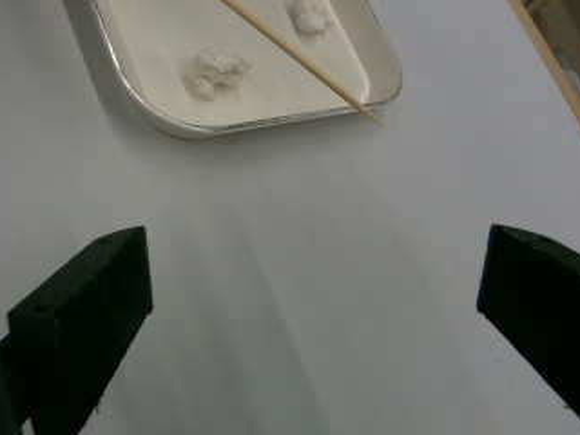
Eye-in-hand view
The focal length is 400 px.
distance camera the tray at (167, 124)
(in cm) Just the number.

14.0

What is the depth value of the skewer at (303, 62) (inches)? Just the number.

8.1

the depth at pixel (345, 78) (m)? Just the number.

0.216

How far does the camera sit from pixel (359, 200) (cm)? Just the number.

19.3

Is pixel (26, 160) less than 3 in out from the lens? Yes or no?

No

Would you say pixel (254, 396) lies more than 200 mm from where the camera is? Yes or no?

No

